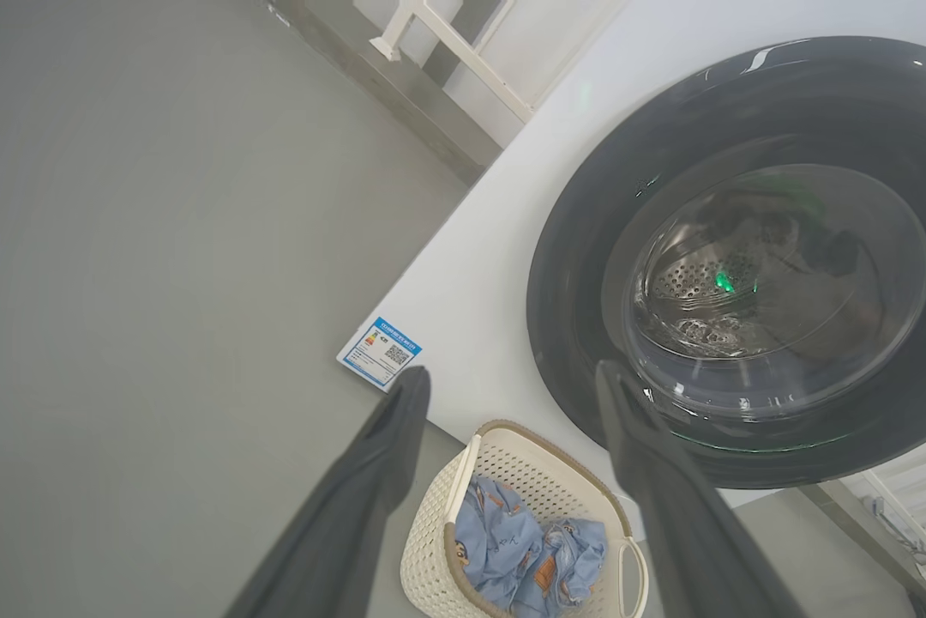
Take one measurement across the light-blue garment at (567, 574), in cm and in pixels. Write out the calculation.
Physical size ≈ 7.0 cm
Edges: (538, 560), (591, 586)
Apparent size = sqrt((591 - 538)^2 + (586 - 560)^2) = 59 px
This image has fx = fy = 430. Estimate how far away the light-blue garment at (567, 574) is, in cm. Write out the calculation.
Distance = focal length * physical size / apparent size = 430 * 7.0 / 59 = 51.0 cm
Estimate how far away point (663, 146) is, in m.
0.332
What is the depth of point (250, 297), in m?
0.546
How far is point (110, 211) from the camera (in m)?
0.483
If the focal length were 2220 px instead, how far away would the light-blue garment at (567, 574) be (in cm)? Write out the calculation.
Distance = focal length * physical size / apparent size = 2220 * 7.0 / 59 = 263.4 cm
